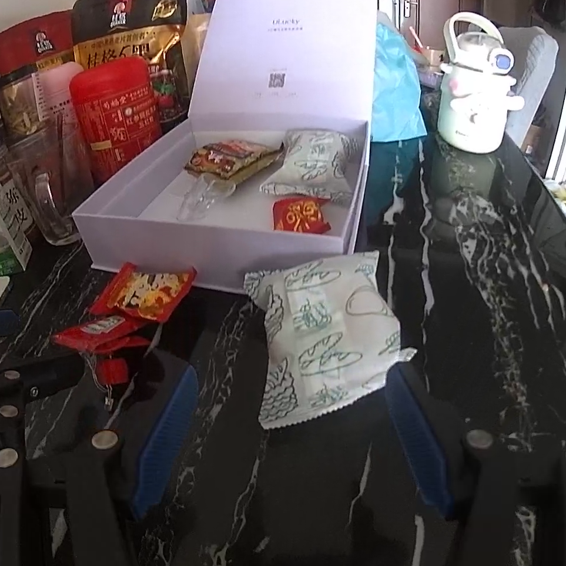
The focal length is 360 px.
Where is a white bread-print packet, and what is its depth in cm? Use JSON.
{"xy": [324, 335], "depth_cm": 18.2}
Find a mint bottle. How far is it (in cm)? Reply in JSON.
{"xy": [474, 100], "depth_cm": 36.9}
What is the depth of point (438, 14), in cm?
286.8
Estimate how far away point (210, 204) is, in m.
0.347
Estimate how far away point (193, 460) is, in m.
0.171
